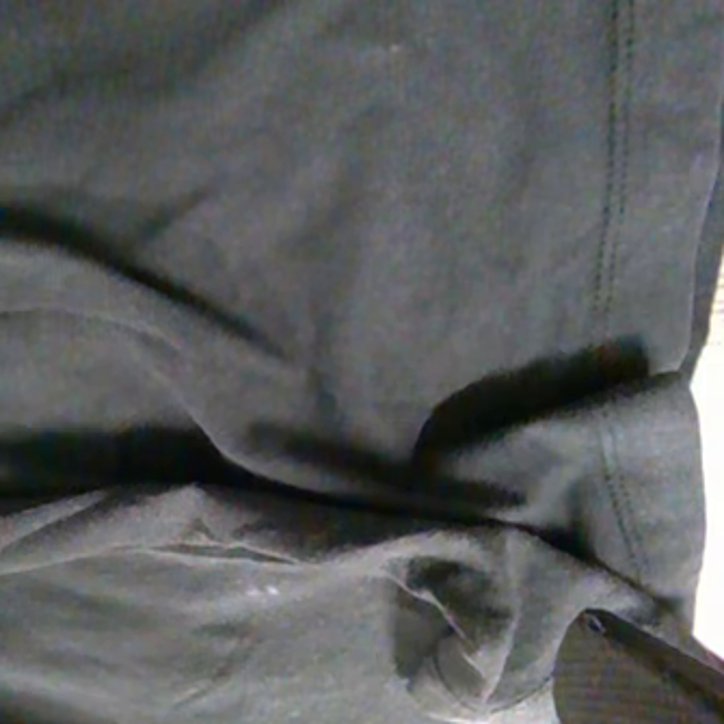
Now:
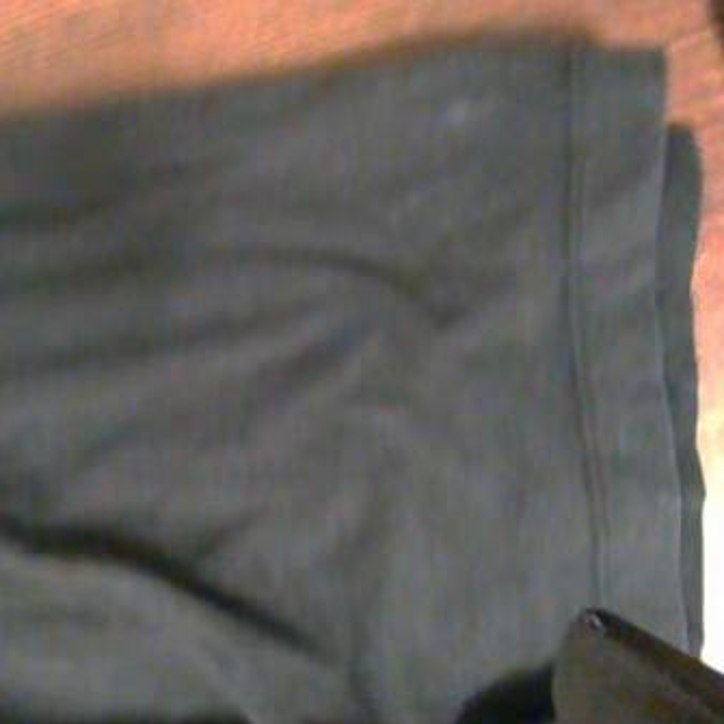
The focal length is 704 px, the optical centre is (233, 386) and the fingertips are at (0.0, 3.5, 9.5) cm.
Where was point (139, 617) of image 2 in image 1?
[72, 310]
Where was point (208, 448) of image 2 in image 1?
[154, 103]
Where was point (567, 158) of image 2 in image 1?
out of view
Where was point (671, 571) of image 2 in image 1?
[687, 255]
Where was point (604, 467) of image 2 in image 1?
[632, 122]
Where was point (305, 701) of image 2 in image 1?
[259, 400]
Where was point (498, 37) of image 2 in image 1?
out of view
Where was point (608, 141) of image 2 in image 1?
out of view
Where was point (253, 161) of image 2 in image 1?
out of view
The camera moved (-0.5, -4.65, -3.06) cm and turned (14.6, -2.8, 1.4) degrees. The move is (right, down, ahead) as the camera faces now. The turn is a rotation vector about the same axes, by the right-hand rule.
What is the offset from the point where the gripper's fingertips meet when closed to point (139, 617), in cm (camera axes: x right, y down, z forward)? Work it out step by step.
Match in image 1: (72, 310)
Lens distortion: small
Corrected for the turn = (72, 310) rotated by (-14.6, 2.8, -1.4) degrees = (108, 494)
Disparity in y = 494 - 617 = -123 px
Pixels from centre = 494 - 386 = 108 px
Depth = (focal length * move down - pixels from centre * move ahead) / disparity = (704 * (-4.65) - 108 * (-3.06)) / (-123) = (-3273.6 - (-330.48)) / (-123) = -2943.12 / (-123) = 23.9 cm
Right of the camera = (x - centre x) * depth / focal length = (139 - 233) * 23.9 / 704 = -3.2 cm
Down from the camera = (y - centre y) * depth / focal length = (617 - 386) * 23.9 / 704 = 7.8 cm
Offset = (right, down, depth) - fingertips = (-3.2, 7.8, 23.9) - (0.0, 3.5, 9.5) = (-3.2, 4.3, 14.4) cm
Is that point where the fingertips would close? no
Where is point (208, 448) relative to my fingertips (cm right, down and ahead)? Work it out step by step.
Match in image 1: (154, 103)
Lens distortion: small
Corrected for the turn = (154, 103) rotated by (-14.6, 2.8, -1.4) degrees = (188, 298)
Disparity in y = 298 - 448 = -150 px
Pixels from centre = 298 - 386 = -88 px
Depth = (focal length * move down - pixels from centre * move ahead) / disparity = (704 * (-4.65) - (-88) * (-3.06)) / (-150) = (-3273.6 - 269.28) / (-150) = -3542.88 / (-150) = 23.6 cm
Right of the camera = (x - centre x) * depth / focal length = (208 - 233) * 23.6 / 704 = -0.8 cm
Down from the camera = (y - centre y) * depth / focal length = (448 - 386) * 23.6 / 704 = 2.1 cm
Offset = (right, down, depth) - fingertips = (-0.8, 2.1, 23.6) - (0.0, 3.5, 9.5) = (-0.8, -1.4, 14.1) cm
Is that point where the fingertips would close? no
